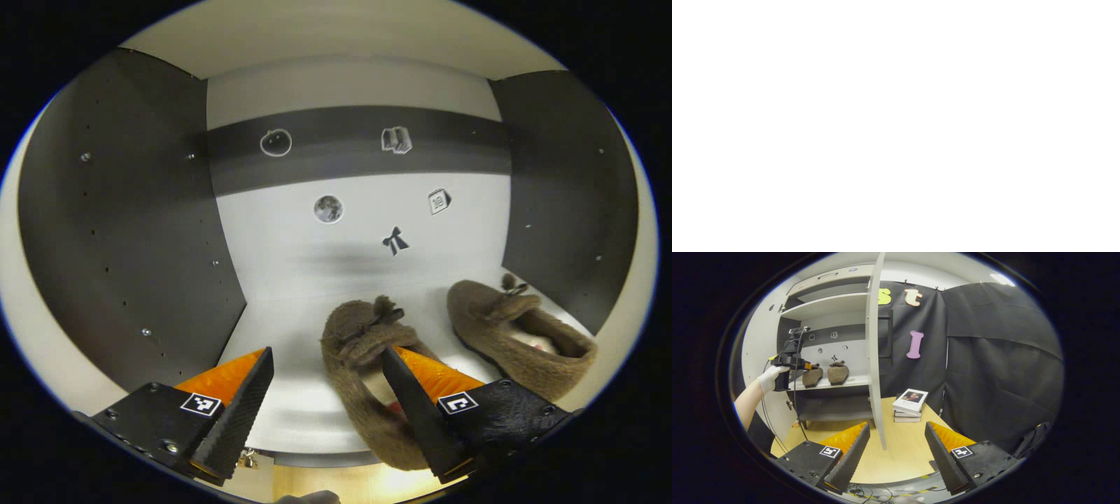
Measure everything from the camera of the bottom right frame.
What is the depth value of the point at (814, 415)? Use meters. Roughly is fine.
The point at (814, 415) sits about 0.44 m away.

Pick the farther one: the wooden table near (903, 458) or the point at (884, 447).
My answer is the wooden table near (903, 458).

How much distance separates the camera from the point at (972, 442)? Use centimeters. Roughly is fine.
Looks like 7 cm.

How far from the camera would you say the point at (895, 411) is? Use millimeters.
Close to 640 mm.

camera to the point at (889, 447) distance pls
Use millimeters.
I'd say 432 mm.

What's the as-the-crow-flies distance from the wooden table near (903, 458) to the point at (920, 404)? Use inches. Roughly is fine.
Best guess: 15 in.

